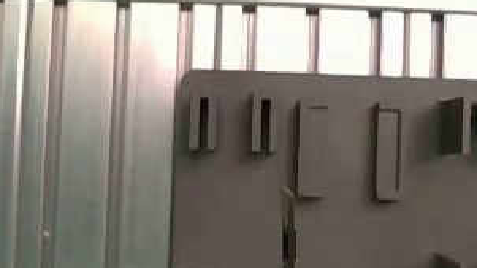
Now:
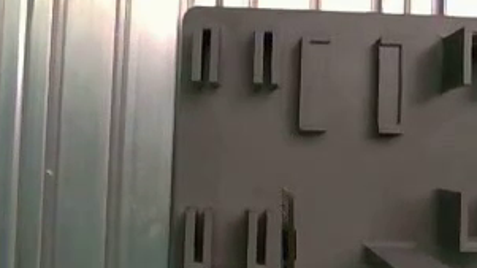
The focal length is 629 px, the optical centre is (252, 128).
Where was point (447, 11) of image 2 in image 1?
[446, 73]
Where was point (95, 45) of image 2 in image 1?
[93, 108]
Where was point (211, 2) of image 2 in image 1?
[209, 65]
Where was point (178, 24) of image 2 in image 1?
[175, 87]
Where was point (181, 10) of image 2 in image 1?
[179, 72]
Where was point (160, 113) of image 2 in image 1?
[158, 176]
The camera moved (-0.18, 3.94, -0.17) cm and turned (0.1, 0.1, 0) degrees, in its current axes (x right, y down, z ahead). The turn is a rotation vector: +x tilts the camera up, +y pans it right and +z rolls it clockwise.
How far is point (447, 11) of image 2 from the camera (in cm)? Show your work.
Match in image 1: (446, 73)
Lens distortion: small
Corrected for the turn = (446, 73) rotated by (-0.1, -0.1, 0) degrees = (445, 74)
Shift in y = 74 - 11 = 63 px
Pixels from centre = 74 - 128 = -54 px
Depth = (focal length * move down - pixels from centre * move ahead) / shift = (629 * 3.94 - (-54) * (-0.17)) / 63 = (2478.26 - 9.18) / 63 = 2469.08 / 63 = 39.2 cm
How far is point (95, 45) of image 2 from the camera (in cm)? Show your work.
Match in image 1: (93, 108)
Lens distortion: small
Corrected for the turn = (93, 108) rotated by (-0.1, -0.1, 0) degrees = (92, 109)
Shift in y = 109 - 45 = 64 px
Pixels from centre = 109 - 128 = -19 px
Depth = (focal length * move down - pixels from centre * move ahead) / shift = (629 * 3.94 - (-19) * (-0.17)) / 64 = (2478.26 - 3.23) / 64 = 2475.03 / 64 = 38.7 cm
